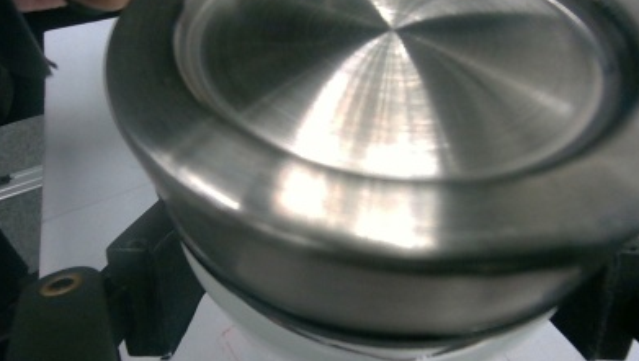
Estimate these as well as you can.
Tell me how far into the scene the surface at (64, 231) sits, measured from the camera. Give it in centimeters.

I'd estimate 21.9 centimeters.

Tell me how far into the scene the surface at (93, 222) sits, measured from the camera. Give it in centimeters.

I'd estimate 22.2 centimeters.

Tell me how far into the scene the surface at (77, 252) sits, measured from the camera. Give it in centimeters.

I'd estimate 21.0 centimeters.

Tell me how far into the scene the surface at (183, 348) sits, measured from the camera. Give it in centimeters.

I'd estimate 17.5 centimeters.

Tell me how far into the scene the surface at (58, 134) sits, measured from the camera. Give it in centimeters.

I'd estimate 27.3 centimeters.

Tell me how far into the scene the surface at (128, 276) sits, measured from the camera. Give it in centimeters.

I'd estimate 6.7 centimeters.

I'd like the distance from the camera to the surface at (48, 38). Give it in centimeters.

The camera is 35.8 centimeters from the surface at (48, 38).

